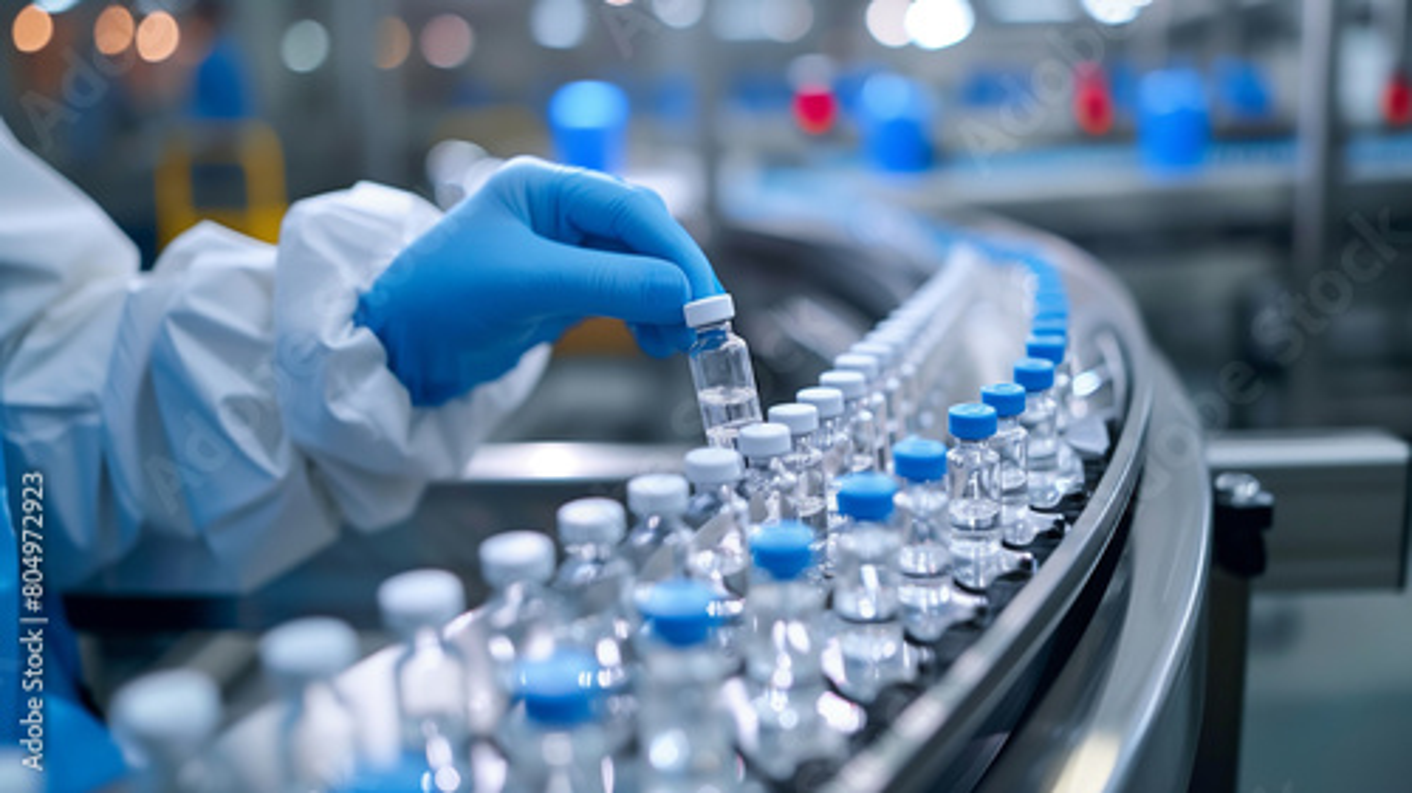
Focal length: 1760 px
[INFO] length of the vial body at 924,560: 4.4 cm.
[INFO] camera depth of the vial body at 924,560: 50.2 cm.
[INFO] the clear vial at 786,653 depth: 46.5 cm.
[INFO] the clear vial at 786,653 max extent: 6.6 cm.
